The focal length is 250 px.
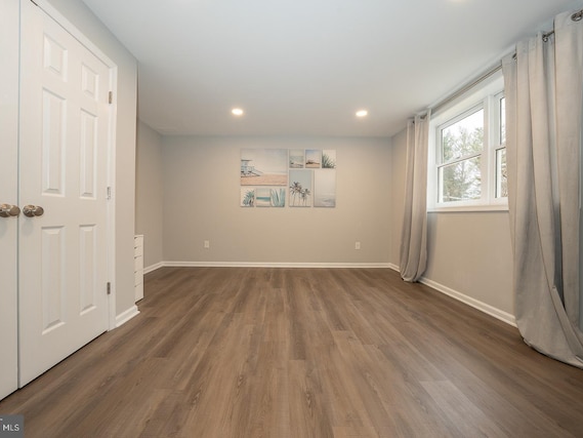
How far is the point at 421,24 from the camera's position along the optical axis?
1.94 metres

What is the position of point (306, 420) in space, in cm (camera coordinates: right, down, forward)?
(7, 92, 114)

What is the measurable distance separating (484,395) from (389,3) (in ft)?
8.10

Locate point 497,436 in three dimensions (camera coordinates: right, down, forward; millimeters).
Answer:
(871, 924, 1100)

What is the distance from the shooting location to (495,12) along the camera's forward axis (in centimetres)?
186

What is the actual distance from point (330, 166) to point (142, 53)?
3266mm

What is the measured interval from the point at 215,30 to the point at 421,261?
3.57 m

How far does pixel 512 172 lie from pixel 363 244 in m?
2.81

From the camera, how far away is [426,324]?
7.37 feet

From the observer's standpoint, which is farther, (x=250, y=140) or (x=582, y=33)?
(x=250, y=140)

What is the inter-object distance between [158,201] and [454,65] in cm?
463

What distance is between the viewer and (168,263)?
460 centimetres

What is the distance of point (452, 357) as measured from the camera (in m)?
1.72

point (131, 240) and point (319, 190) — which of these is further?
point (319, 190)

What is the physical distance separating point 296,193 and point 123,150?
2988 mm

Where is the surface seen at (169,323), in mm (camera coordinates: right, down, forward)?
(-1070, 914, 2126)

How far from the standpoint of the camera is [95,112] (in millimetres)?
1781

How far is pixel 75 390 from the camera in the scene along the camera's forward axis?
1265 millimetres

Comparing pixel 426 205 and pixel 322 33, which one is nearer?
pixel 322 33

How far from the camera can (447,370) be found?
1.57 meters

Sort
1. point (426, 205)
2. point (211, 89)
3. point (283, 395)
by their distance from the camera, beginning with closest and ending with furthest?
point (283, 395) → point (211, 89) → point (426, 205)

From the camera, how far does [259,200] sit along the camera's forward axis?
15.2 ft

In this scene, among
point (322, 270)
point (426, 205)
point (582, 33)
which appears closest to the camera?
point (582, 33)
